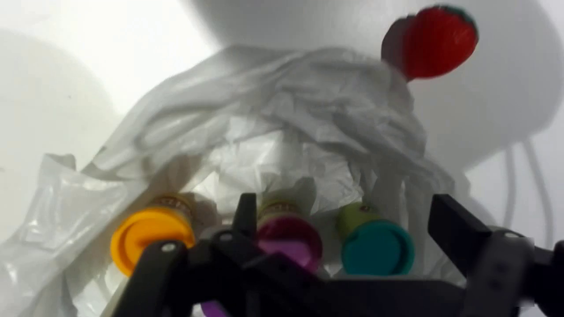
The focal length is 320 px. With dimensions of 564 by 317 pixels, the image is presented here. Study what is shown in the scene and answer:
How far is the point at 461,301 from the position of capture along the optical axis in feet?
0.258

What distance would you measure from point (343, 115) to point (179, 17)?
0.129 m

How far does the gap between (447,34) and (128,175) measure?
0.210 m

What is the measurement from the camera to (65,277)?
252mm

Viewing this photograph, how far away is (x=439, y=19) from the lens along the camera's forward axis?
0.676ft

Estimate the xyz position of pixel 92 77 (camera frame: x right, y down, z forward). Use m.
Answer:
(-0.133, -0.058, 0.225)

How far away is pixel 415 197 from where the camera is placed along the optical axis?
22.8 cm

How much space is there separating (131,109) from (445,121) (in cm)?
24.1

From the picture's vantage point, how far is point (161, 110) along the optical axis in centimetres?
18.7

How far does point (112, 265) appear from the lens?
0.261m

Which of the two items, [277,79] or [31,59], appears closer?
[277,79]

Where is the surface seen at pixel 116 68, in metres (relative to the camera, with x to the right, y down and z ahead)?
(-0.116, -0.064, 0.225)

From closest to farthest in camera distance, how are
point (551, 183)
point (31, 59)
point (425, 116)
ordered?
point (31, 59), point (425, 116), point (551, 183)

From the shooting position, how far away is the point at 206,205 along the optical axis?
25.9cm

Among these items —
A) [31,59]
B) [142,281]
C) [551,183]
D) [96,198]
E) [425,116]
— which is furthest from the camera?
[551,183]

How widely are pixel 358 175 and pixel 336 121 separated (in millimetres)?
72

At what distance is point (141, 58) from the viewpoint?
0.737 ft

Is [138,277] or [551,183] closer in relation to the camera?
[138,277]

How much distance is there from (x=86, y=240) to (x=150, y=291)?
106mm

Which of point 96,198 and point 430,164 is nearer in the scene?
point 96,198

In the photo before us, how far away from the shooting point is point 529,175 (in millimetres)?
287

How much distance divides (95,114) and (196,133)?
10.1 centimetres

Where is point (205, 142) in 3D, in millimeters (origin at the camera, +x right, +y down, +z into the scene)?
(-45, -10, 187)
